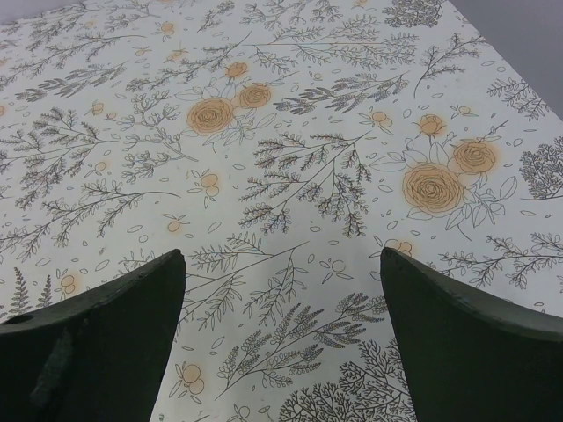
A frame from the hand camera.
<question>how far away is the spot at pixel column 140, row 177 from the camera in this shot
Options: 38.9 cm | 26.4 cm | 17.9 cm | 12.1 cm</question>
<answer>26.4 cm</answer>
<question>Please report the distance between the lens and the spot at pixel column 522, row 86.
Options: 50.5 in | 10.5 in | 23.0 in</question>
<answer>10.5 in</answer>
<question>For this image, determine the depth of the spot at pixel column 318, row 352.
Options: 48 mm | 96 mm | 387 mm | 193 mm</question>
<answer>193 mm</answer>
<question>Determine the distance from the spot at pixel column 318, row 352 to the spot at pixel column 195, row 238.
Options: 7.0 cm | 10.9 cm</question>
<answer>10.9 cm</answer>
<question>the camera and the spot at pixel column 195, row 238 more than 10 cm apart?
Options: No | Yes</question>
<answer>Yes</answer>
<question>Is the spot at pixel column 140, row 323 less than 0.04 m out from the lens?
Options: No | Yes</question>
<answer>No</answer>
